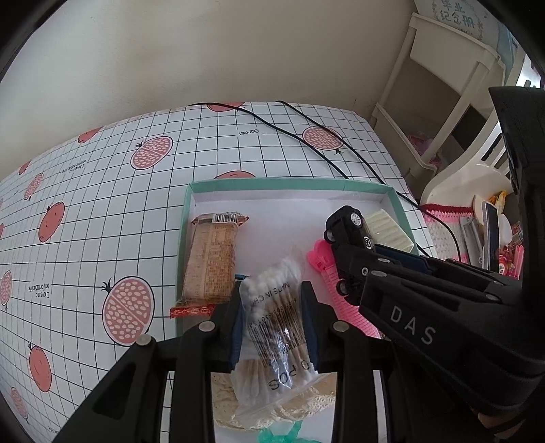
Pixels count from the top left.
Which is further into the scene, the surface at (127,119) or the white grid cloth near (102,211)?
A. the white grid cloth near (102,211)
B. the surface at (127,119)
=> B
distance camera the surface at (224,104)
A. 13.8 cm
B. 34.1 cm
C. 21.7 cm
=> B
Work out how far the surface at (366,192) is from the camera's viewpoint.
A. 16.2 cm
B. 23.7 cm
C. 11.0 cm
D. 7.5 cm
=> B
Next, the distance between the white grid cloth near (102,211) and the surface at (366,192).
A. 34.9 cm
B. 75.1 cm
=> A
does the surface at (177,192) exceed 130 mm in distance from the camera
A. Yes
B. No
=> A
